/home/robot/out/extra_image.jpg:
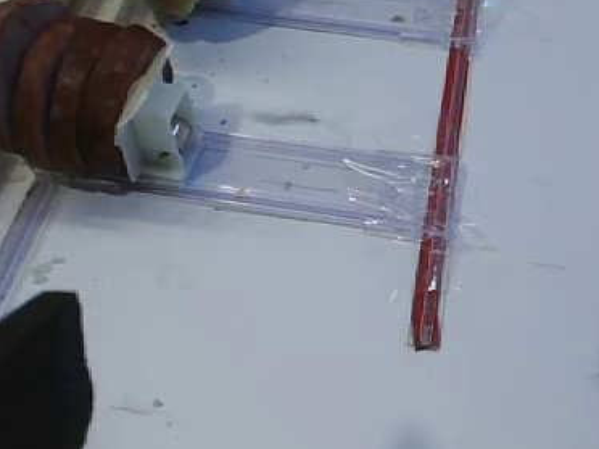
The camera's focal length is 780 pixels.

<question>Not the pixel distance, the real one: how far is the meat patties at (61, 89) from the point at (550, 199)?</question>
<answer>20.0 cm</answer>
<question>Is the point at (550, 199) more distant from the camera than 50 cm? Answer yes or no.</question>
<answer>No</answer>
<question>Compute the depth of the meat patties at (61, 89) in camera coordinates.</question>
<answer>29.6 cm</answer>
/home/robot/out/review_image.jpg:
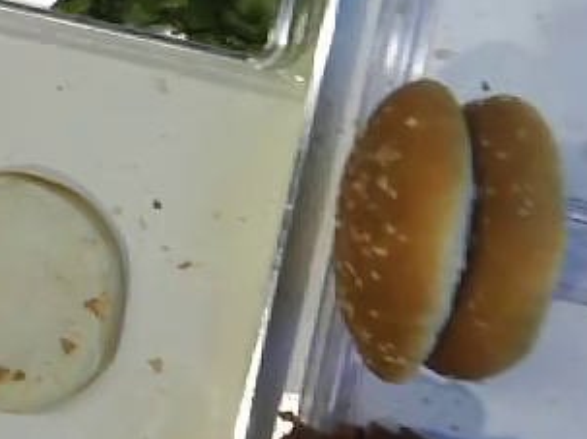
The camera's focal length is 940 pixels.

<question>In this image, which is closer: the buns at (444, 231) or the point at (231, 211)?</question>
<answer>The buns at (444, 231)</answer>
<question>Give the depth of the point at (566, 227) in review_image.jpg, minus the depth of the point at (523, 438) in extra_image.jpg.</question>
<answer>6.1 cm</answer>
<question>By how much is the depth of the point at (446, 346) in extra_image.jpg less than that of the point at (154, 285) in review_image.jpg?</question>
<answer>7.6 cm</answer>
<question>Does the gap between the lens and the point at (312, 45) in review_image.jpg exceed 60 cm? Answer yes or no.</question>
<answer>No</answer>
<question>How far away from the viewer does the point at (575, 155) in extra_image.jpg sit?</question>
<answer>33.7 cm</answer>
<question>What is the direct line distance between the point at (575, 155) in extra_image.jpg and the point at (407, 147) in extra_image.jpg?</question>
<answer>7.4 cm</answer>
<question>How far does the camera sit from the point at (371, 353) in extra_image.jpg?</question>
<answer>30.0 cm</answer>
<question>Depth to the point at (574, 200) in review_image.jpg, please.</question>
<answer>34.1 cm</answer>
